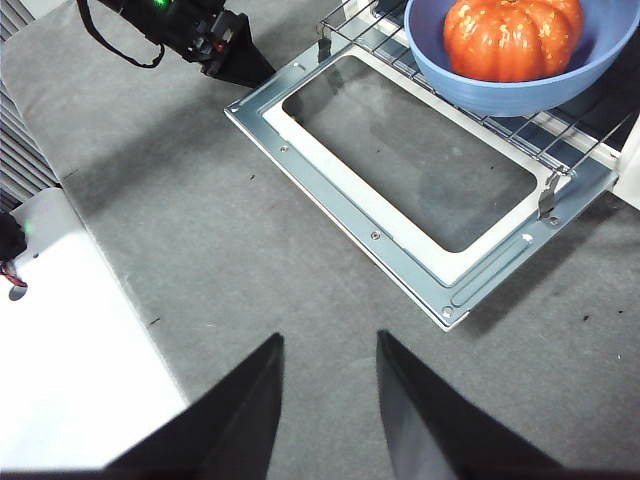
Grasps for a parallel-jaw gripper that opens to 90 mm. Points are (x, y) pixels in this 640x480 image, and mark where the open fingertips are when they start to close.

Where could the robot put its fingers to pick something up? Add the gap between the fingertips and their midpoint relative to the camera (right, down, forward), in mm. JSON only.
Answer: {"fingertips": [[525, 183], [573, 200]], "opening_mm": 33, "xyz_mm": [153, -33, 314]}

